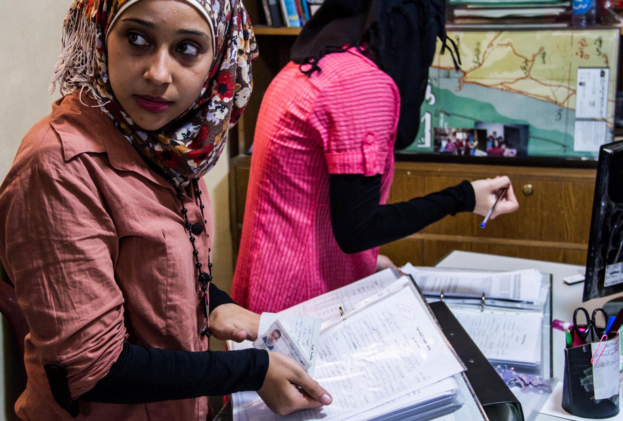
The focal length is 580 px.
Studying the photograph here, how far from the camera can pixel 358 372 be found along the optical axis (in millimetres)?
877

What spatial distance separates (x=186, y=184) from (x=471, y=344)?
0.56m

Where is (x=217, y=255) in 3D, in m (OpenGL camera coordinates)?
(-0.43, -0.20, -2.63)

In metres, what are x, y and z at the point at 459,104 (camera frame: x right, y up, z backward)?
(0.60, 0.43, -2.34)

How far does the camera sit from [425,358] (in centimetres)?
88

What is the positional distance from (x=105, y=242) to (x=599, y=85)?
2.04m

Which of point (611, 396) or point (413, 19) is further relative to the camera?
point (413, 19)

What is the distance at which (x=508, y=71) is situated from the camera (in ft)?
7.41

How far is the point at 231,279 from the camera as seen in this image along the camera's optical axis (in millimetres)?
2788

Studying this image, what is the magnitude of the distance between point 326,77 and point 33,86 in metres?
0.79

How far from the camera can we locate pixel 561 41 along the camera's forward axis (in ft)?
7.16

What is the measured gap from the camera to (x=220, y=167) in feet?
8.44

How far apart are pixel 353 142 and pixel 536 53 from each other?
1381 mm

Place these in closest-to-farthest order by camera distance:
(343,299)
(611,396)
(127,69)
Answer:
(127,69) → (611,396) → (343,299)

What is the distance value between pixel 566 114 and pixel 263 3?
132 cm

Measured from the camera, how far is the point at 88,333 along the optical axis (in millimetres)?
694

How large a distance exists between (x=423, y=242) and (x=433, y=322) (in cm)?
150

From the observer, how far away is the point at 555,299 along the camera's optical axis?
142 centimetres

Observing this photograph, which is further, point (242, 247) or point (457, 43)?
point (457, 43)

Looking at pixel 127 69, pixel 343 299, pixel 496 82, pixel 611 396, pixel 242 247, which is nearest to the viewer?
pixel 127 69

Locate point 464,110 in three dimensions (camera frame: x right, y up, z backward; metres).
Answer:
(0.62, 0.40, -2.34)

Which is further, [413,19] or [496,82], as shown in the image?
[496,82]

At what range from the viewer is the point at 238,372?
791 millimetres
